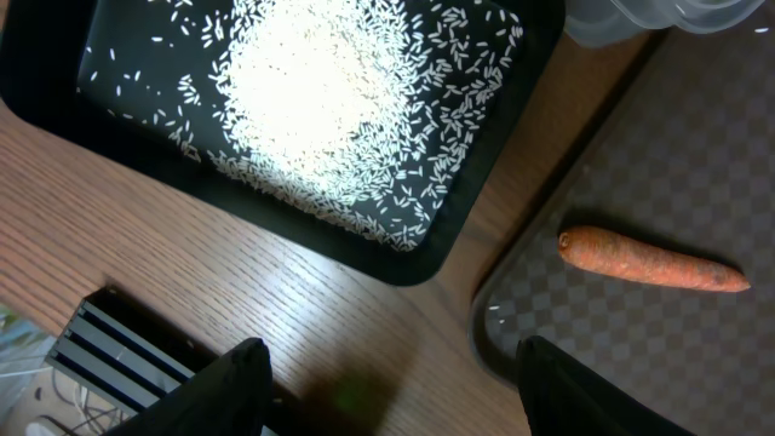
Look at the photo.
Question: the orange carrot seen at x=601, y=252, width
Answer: 0.021 meters

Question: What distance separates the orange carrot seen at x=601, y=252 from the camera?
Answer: 0.237 meters

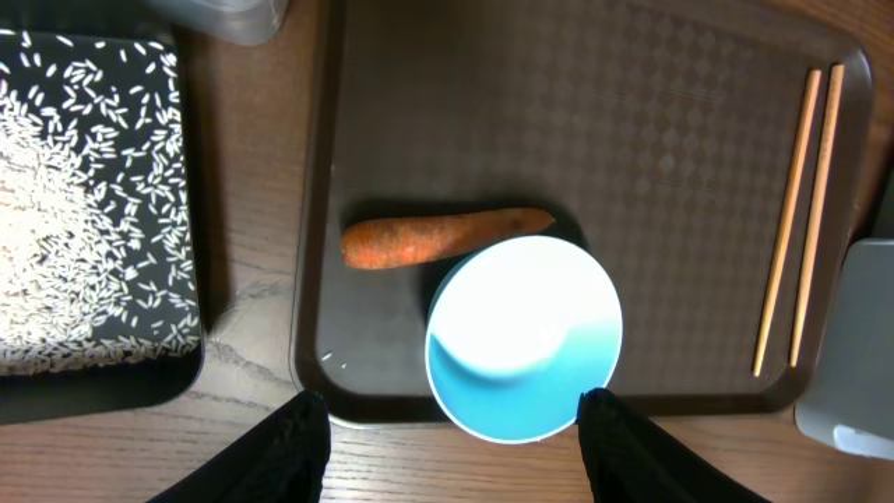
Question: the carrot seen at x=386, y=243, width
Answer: 0.022 meters

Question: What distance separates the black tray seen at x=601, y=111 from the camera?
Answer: 0.301 meters

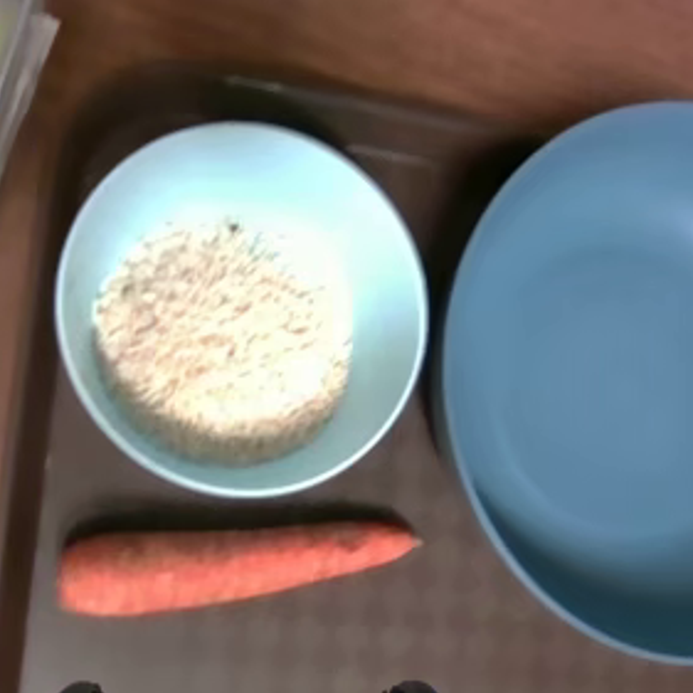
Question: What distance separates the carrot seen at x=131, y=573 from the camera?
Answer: 0.266 meters

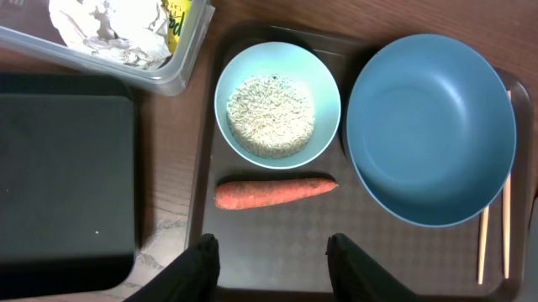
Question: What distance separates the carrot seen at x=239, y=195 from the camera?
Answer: 0.265 meters

